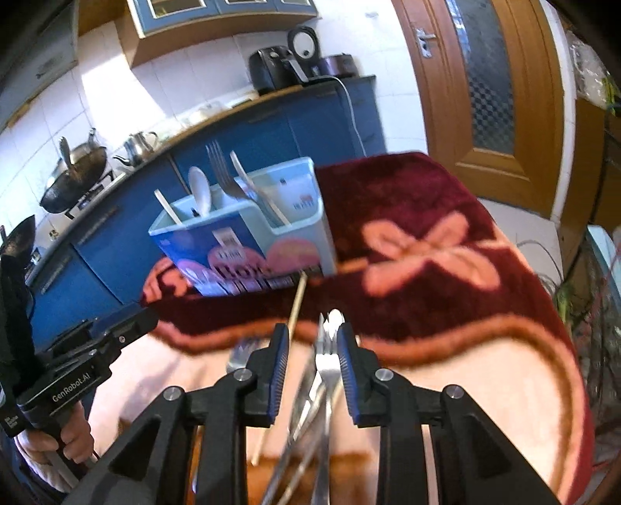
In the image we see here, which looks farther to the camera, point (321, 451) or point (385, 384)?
point (321, 451)

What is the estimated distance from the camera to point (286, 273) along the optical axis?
247 mm

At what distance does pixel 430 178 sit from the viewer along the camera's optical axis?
32.8cm

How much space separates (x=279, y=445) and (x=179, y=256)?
0.683 feet

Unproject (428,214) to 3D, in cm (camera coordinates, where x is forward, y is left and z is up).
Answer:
(27.6, -15.2, 7.2)

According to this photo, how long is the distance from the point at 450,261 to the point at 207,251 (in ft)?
0.79

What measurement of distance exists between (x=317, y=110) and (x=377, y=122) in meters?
0.56

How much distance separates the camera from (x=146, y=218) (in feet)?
1.79

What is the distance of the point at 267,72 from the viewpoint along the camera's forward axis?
836 millimetres

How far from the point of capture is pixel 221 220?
0.19m

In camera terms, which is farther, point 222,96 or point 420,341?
point 222,96

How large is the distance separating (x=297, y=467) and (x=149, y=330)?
5.95 inches

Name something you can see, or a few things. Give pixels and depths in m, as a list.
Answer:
- chopstick (297, 301): 0.228 m

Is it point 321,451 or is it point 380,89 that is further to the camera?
point 380,89

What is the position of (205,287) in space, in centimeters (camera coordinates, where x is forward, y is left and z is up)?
(27.8, 13.3, -2.3)

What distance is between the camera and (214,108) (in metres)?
0.82

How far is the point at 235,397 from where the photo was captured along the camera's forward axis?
2.58 inches

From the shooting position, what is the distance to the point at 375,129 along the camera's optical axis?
4.074 feet
